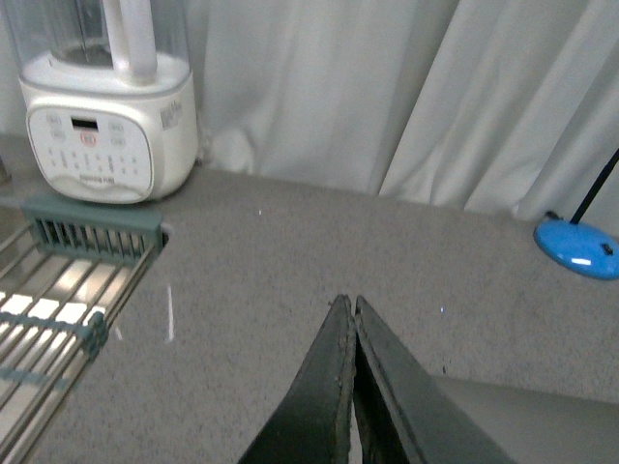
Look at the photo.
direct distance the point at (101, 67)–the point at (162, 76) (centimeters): 7.4
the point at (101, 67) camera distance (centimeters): 49.5
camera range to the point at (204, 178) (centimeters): 66.4
